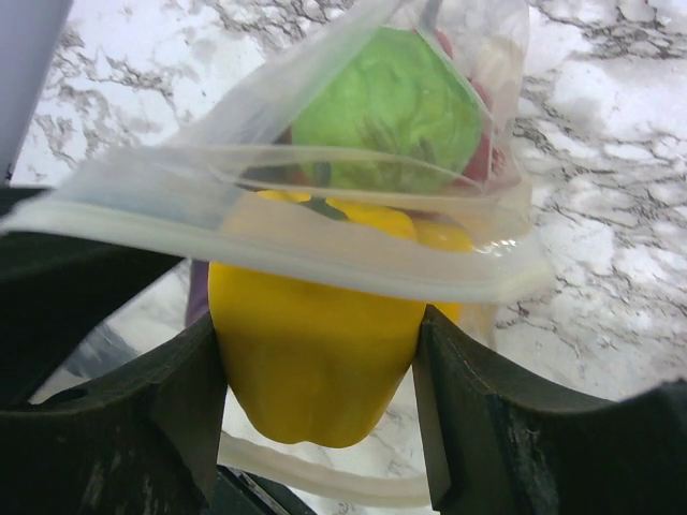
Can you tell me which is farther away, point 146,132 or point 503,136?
point 146,132

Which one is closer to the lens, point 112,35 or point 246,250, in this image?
point 246,250

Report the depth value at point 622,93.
24.2 centimeters

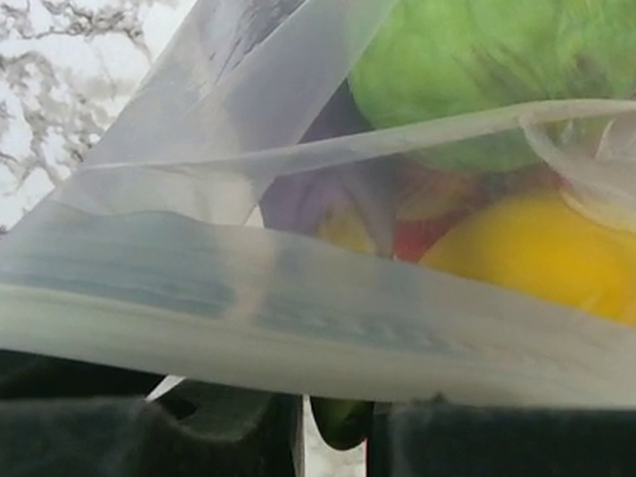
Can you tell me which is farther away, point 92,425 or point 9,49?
point 9,49

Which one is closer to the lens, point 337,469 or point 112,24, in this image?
point 337,469

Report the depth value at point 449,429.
3.2 centimeters

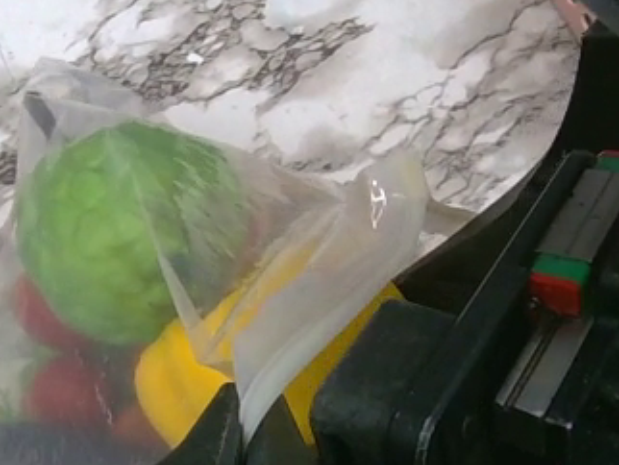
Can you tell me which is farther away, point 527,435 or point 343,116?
point 343,116

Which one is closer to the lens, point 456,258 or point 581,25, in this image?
point 456,258

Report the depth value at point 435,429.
8.7 centimeters

